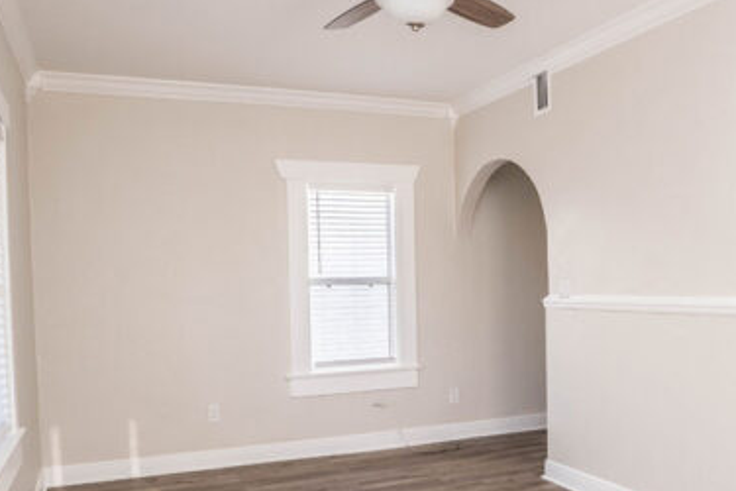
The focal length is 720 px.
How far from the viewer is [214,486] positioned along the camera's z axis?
4.48m

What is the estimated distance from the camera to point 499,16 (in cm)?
306

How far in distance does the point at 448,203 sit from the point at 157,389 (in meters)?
2.48

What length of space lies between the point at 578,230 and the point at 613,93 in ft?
2.56

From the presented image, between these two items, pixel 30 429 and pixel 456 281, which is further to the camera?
pixel 456 281

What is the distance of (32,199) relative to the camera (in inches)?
185

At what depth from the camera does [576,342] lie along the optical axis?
4126 mm

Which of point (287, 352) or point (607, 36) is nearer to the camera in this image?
point (607, 36)

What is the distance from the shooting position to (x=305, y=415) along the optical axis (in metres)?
5.14

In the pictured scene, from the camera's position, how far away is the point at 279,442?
16.6ft

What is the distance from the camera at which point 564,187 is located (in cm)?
423

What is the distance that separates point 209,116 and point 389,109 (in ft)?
4.19

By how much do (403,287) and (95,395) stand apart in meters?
2.22

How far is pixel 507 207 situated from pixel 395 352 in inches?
58.8

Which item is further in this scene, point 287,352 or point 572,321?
point 287,352

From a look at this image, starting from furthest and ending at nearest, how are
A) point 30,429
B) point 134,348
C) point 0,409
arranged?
point 134,348
point 30,429
point 0,409

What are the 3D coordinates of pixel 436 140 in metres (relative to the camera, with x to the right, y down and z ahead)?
(0.54, -0.78, 5.55)

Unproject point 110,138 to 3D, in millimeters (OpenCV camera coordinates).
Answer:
(-1630, -667, 4890)

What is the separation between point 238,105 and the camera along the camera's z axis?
5.14 metres

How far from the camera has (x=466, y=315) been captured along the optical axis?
5.58m

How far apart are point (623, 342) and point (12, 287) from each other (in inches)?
122

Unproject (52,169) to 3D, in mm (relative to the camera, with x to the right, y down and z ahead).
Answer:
(-1950, -451, 4765)

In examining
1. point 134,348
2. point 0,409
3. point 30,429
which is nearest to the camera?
point 0,409
